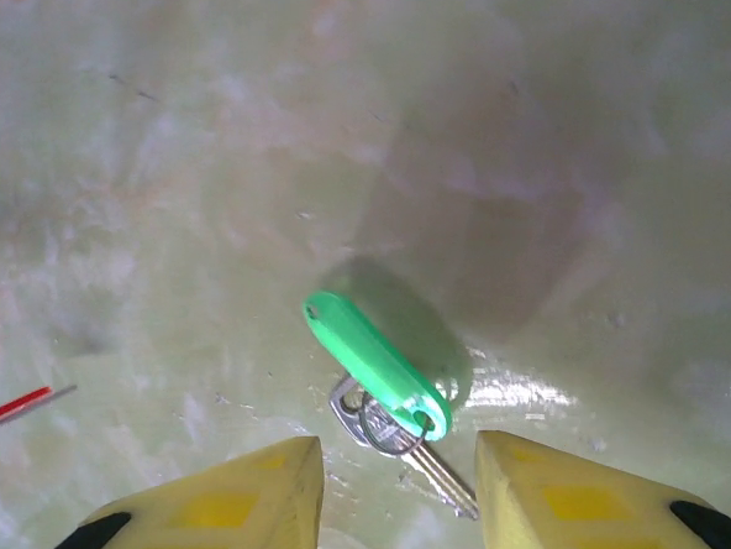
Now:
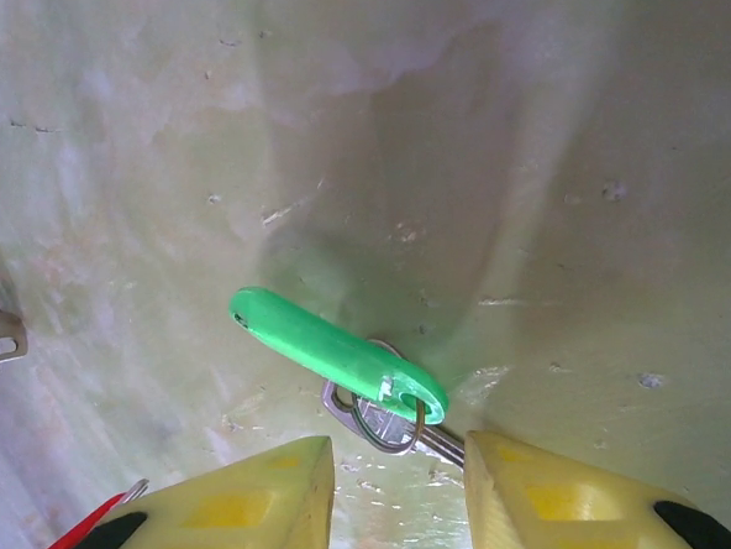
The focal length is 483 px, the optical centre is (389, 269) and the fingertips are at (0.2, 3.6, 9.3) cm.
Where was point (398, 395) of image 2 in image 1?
[412, 410]
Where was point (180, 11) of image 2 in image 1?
[345, 77]
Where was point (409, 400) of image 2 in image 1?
[419, 416]
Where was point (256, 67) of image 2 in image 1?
[392, 142]
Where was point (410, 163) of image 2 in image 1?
[484, 253]
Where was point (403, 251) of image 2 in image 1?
[452, 309]
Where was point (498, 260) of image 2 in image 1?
[521, 336]
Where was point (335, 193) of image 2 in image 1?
[414, 250]
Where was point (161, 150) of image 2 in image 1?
[269, 161]
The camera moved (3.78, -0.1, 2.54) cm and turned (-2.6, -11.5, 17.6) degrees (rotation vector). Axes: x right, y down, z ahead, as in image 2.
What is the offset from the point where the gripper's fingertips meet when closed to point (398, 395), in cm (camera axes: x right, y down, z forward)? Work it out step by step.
Same point in image 1: (412, 410)
Lens distortion: small
Corrected for the turn = (412, 410) rotated by (2.6, 11.5, -17.6) degrees = (549, 363)
Disparity in x = 549 - 398 = 151 px
Pixels from centre = 549 - 389 = 160 px
Depth = (focal length * move right - pixels from centre * move ahead) / disparity = (483 * 3.78 - 160 * 2.54) / 151 = (1825.74 - 406.4) / 151 = 1419.34 / 151 = 9.4 cm
Right of the camera = (x - centre x) * depth / focal length = (398 - 389) * 9.4 / 483 = 0.2 cm
Down from the camera = (y - centre y) * depth / focal length = (395 - 269) * 9.4 / 483 = 2.5 cm
From the fingertips = (right, down, depth) - fingertips = (0.2, 2.5, 9.4) - (0.2, 3.6, 9.3) = (0.0, -1.1, 0.1) cm
Between the fingers? maybe
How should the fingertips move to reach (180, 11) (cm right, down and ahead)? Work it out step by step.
Same point in image 1: (345, 77)
Lens distortion: small
Corrected for the turn = (345, 77) rotated by (2.6, 11.5, -17.6) degrees = (381, 61)
Disparity in x = 381 - 180 = 201 px
Pixels from centre = 381 - 389 = -8 px
Depth = (focal length * move right - pixels from centre * move ahead) / disparity = (483 * 3.78 - (-8) * 2.54) / 201 = (1825.74 - (-20.32)) / 201 = 1846.06 / 201 = 9.2 cm
Right of the camera = (x - centre x) * depth / focal length = (180 - 389) * 9.2 / 483 = -4.0 cm
Down from the camera = (y - centre y) * depth / focal length = (11 - 269) * 9.2 / 483 = -4.9 cm
From the fingertips = (right, down, depth) - fingertips = (-4.0, -4.9, 9.2) - (0.2, 3.6, 9.3) = (-4.2, -8.5, -0.1) cm
Between the fingers? no
